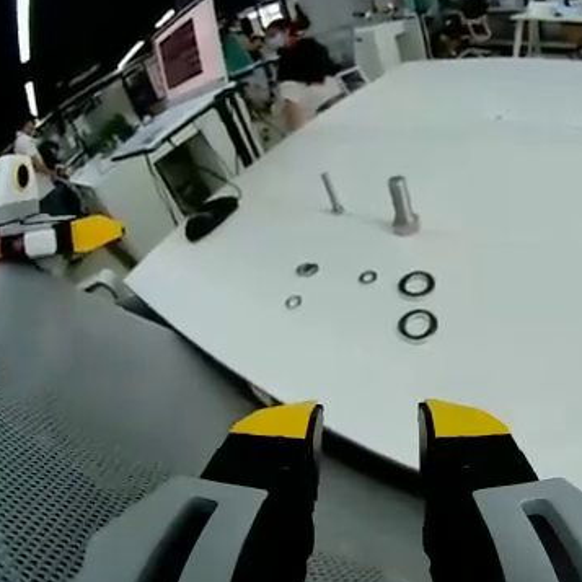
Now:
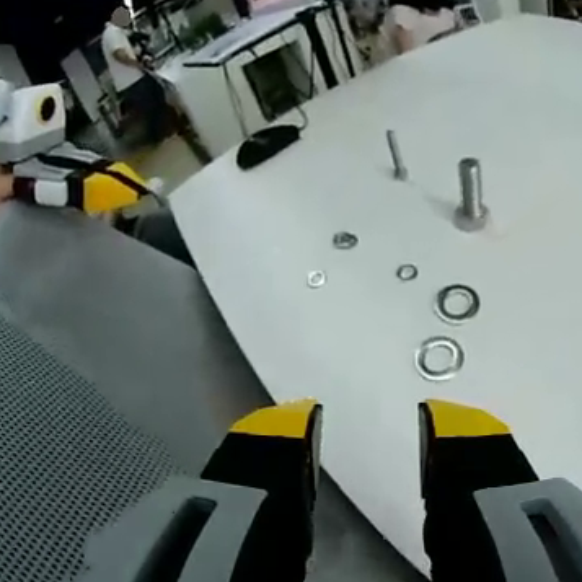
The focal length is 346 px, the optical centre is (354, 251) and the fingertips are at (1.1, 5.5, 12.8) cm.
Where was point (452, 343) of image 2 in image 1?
[422, 313]
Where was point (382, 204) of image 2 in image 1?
[329, 234]
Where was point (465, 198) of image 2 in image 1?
[397, 210]
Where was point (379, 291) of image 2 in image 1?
[348, 298]
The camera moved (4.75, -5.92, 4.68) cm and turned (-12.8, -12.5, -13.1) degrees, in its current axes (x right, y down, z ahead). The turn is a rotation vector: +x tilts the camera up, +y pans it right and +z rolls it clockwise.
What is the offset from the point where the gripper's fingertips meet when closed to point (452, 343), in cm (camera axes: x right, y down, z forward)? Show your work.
Match in image 1: (422, 313)
Lens distortion: small
Without the rotation = (422, 313) rotated by (12.8, 12.5, 13.1) degrees = (494, 260)
Parallax in y = 260 - 343 = -83 px
Pixels from centre = 260 - 251 = 9 px
Depth = (focal length * move down - pixels from centre * move ahead) / parallax = (346 * (-5.92) - 9 * 4.68) / (-83) = (-2048.32 - 42.12) / (-83) = -2090.44 / (-83) = 25.2 cm
Right of the camera ~ 7.5 cm
Down from the camera ~ 7.1 cm
From the fingertips = (right, down, depth) - fingertips = (7.5, 7.1, 25.2) - (1.1, 5.5, 12.8) = (6.4, 1.6, 12.4) cm
Between the fingers? no
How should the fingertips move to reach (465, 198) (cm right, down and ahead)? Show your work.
Match in image 1: (397, 210)
Lens distortion: small
Without the rotation = (397, 210) rotated by (12.8, 12.5, 13.1) degrees = (500, 145)
Parallax in y = 145 - 198 = -53 px
Pixels from centre = 145 - 251 = -106 px
Depth = (focal length * move down - pixels from centre * move ahead) / parallax = (346 * (-5.92) - (-106) * 4.68) / (-53) = (-2048.32 - (-496.08)) / (-53) = -1552.24 / (-53) = 29.3 cm
Right of the camera ~ 9.8 cm
Down from the camera ~ -4.7 cm
From the fingertips = (right, down, depth) - fingertips = (9.8, -4.7, 29.3) - (1.1, 5.5, 12.8) = (8.7, -10.2, 16.5) cm
Between the fingers? no
